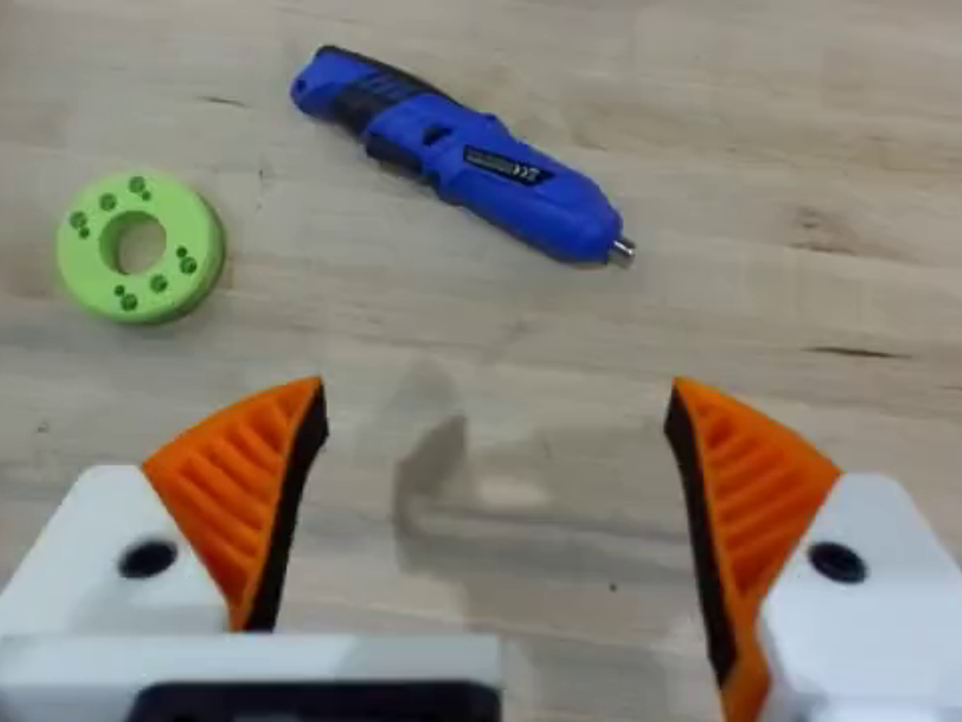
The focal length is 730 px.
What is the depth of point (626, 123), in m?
0.448
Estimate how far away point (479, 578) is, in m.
0.409
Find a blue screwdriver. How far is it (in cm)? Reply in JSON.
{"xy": [425, 133], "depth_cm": 40.6}
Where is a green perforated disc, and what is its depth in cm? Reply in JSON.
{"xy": [131, 199], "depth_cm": 42.0}
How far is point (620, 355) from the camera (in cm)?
42.7
